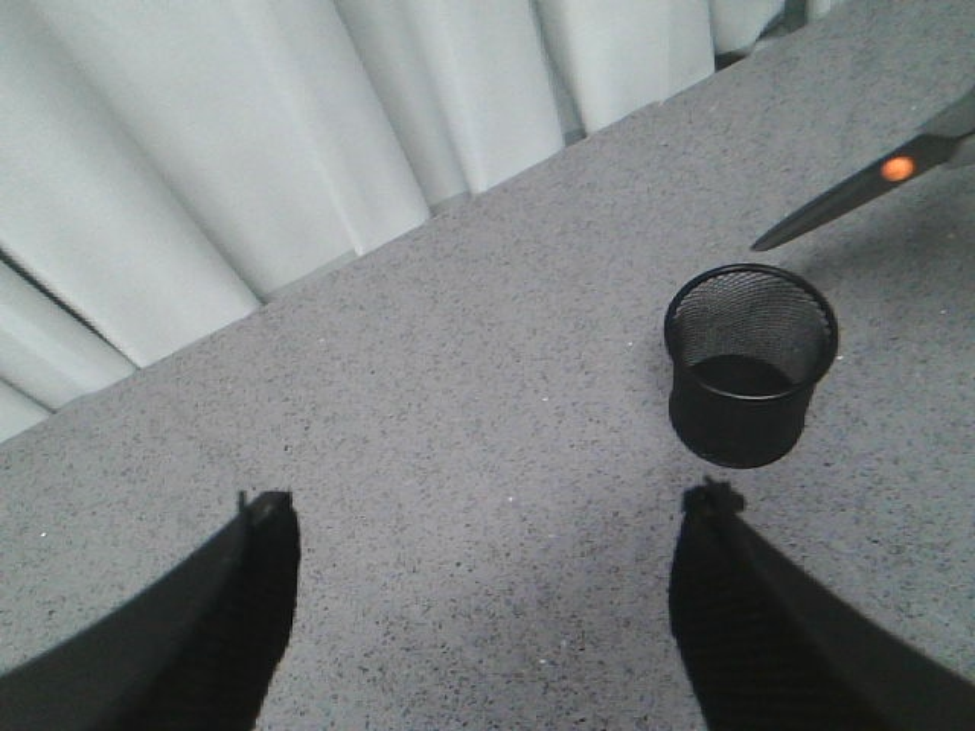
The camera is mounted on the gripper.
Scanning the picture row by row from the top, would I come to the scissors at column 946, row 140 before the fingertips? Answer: Yes.
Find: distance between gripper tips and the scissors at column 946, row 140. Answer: 29.7 centimetres.
